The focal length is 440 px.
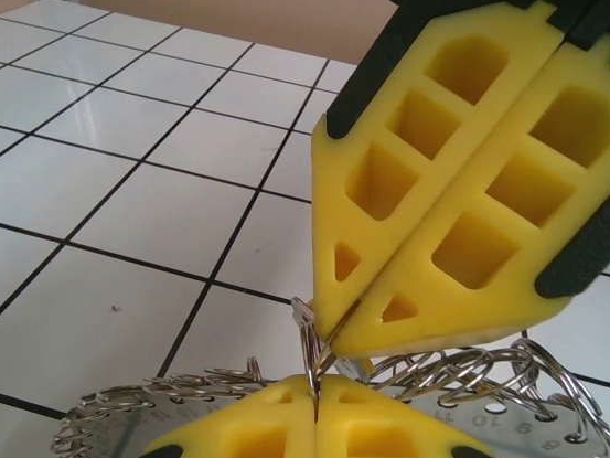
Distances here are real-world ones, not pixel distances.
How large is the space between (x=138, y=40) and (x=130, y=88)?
0.130 meters

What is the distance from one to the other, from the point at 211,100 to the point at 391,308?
1.351ft

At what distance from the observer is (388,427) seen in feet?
0.233

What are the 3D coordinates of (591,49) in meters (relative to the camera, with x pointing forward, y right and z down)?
(0.065, 0.043, -0.027)

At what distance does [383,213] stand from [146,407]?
84 millimetres

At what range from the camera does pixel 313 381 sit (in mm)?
85

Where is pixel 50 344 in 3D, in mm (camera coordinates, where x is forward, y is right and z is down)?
(231, -135, 62)

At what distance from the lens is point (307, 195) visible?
1.151 feet

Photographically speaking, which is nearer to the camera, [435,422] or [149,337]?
[435,422]

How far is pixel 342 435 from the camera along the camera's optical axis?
0.068 meters

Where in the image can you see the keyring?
(534, 374)

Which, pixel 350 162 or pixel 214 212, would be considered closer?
pixel 350 162

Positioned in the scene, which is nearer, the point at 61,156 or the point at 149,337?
the point at 149,337

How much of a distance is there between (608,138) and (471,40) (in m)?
0.026

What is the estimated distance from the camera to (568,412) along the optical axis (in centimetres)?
10.8

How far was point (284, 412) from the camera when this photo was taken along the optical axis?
0.074 m

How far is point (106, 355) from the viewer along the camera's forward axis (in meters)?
0.230

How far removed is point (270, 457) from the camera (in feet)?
0.240
